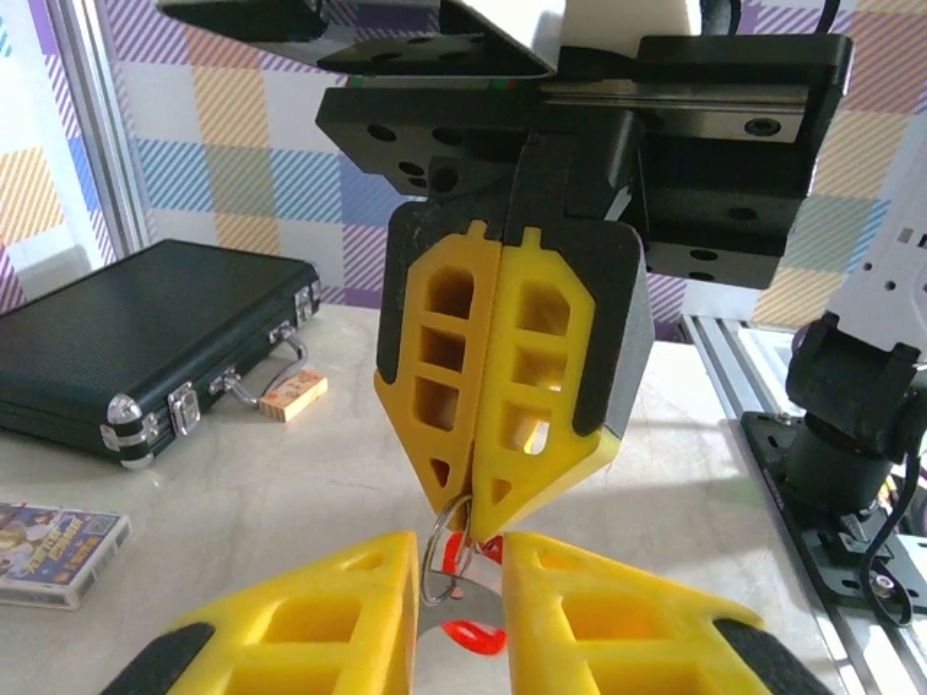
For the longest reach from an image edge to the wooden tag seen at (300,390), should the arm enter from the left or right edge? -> right
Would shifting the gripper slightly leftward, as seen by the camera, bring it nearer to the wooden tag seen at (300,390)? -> yes
